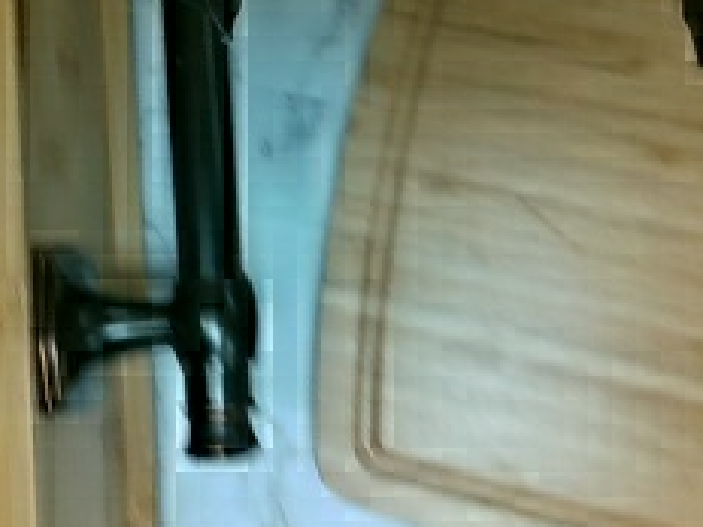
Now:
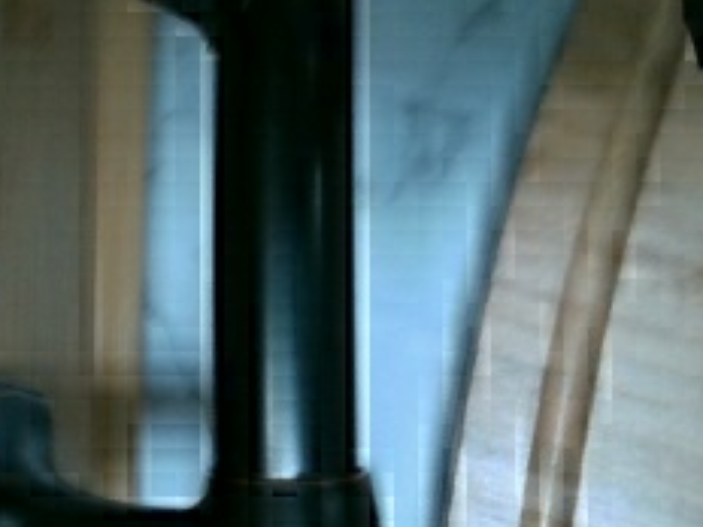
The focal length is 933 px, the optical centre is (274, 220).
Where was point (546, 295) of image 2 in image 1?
[365, 198]
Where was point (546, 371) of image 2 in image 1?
[367, 239]
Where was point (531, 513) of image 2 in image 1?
[363, 317]
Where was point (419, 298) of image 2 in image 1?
[301, 209]
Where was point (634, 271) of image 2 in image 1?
[410, 182]
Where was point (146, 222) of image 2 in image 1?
[140, 177]
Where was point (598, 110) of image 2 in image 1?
[387, 94]
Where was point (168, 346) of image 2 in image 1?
[157, 240]
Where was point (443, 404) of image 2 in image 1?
[317, 267]
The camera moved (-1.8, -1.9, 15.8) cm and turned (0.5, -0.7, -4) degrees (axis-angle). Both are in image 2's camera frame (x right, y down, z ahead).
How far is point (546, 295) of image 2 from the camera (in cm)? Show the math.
Same point in image 1: (365, 198)
Lens distortion: small
Corrected for the turn = (365, 198) rotated by (-0.5, 0.7, 4) degrees = (378, 213)
Disparity in x = 378 - 546 = -168 px
Pixels from centre = 378 - 274 = 104 px
Depth = (focal length * move right - pixels from centre * move ahead) / disparity = (933 * (-1.8) - 104 * 15.8) / (-168) = (-1679.4 - 1643.2) / (-168) = -3322.6 / (-168) = 19.8 cm
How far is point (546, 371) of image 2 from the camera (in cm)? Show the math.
Same point in image 1: (367, 239)
Lens distortion: small
Corrected for the turn = (367, 239) rotated by (-0.5, 0.7, 4) degrees = (377, 254)
Disparity in x = 377 - 546 = -169 px
Pixels from centre = 377 - 274 = 103 px
Depth = (focal length * move right - pixels from centre * move ahead) / disparity = (933 * (-1.8) - 103 * 15.8) / (-169) = (-1679.4 - 1627.4) / (-169) = -3306.8 / (-169) = 19.6 cm
